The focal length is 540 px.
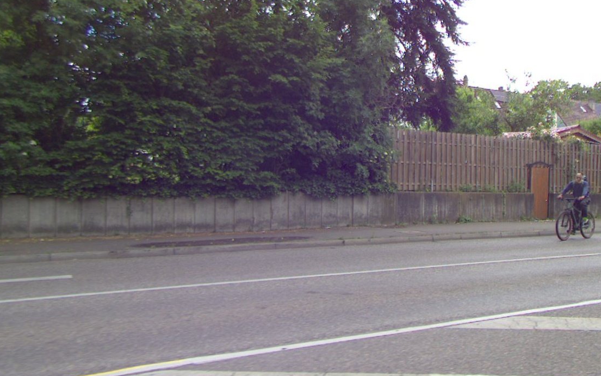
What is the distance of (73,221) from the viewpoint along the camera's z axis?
1218 centimetres

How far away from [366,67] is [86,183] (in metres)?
7.24

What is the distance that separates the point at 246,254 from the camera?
9680 millimetres

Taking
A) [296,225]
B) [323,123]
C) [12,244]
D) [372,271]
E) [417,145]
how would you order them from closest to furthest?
[372,271]
[12,244]
[296,225]
[417,145]
[323,123]

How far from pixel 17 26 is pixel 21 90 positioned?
2.13m

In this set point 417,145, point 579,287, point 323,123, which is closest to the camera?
point 579,287

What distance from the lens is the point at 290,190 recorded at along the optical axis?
46.9 ft

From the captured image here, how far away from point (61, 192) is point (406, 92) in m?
9.82

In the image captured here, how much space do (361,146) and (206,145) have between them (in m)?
4.33

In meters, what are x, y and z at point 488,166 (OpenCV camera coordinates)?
(6.40, -0.70, 17.68)

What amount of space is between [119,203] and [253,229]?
3058 millimetres

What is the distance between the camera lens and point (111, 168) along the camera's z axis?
12054mm

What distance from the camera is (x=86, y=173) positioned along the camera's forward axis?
12014 millimetres

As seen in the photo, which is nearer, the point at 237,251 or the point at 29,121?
the point at 237,251

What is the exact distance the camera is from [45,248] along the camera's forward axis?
946 cm

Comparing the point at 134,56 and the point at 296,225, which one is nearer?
the point at 134,56

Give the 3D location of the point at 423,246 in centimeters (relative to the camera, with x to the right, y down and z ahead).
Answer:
(257, 116, 1095)

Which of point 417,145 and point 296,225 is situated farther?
point 417,145

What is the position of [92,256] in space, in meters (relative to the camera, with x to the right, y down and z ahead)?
(-3.44, 1.10, 9.32)

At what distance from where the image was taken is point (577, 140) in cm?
1949

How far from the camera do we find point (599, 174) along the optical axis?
799 inches

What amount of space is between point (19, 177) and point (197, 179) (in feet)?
11.9

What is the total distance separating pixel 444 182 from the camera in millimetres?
16876
